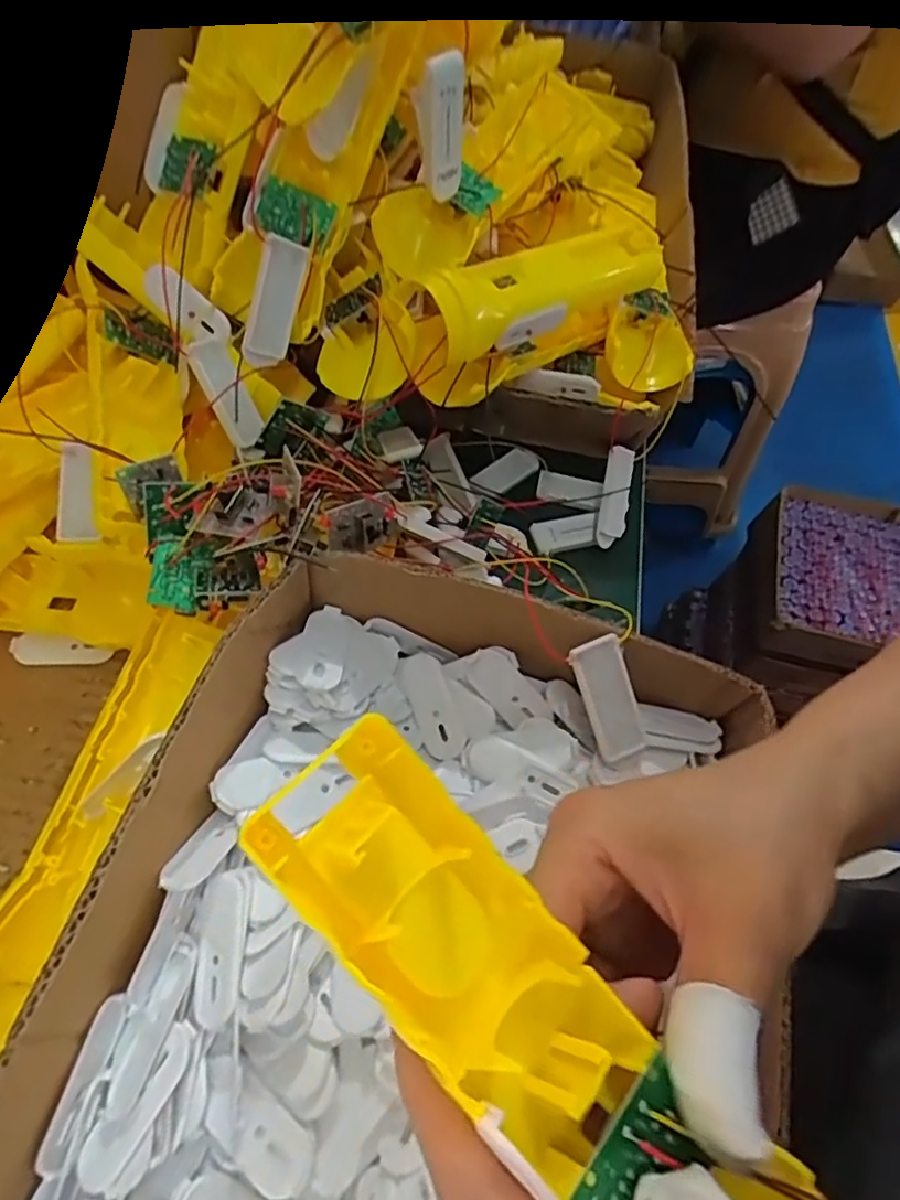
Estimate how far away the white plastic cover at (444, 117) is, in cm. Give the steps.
Edge pixels: (444, 52), (444, 203)
Real span ≈ 7.1 cm
Span in the image = 203 - 52 = 151 px
Focal length ≈ 670 px
Distance from the camera = focal length × real span / span in the image = 670 × 7.1 / 151 = 31.5 cm
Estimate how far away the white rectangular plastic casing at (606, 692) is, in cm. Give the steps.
Edge pixels: (589, 641), (628, 759)
Real span ≈ 5.2 cm
Span in the image = √((628 - 589)² + (759 - 641)²) = 124 px
Distance from the camera = focal length × real span / span in the image = 670 × 5.2 / 124 = 28.1 cm
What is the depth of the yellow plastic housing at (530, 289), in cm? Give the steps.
Edge pixels: (442, 321), (660, 253)
Real span ≈ 12.6 cm
Span in the image = √((660 - 442)² + (321 - 253)²) = 228 px
Distance from the camera = focal length × real span / span in the image = 670 × 12.6 / 228 = 37.0 cm
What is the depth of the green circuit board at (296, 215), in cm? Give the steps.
Edge pixels: (256, 198), (330, 232)
Real span ≈ 3.9 cm
Span in the image = √((330 - 256)² + (232 - 198)²) = 81 px
Distance from the camera = focal length × real span / span in the image = 670 × 3.9 / 81 = 32.3 cm
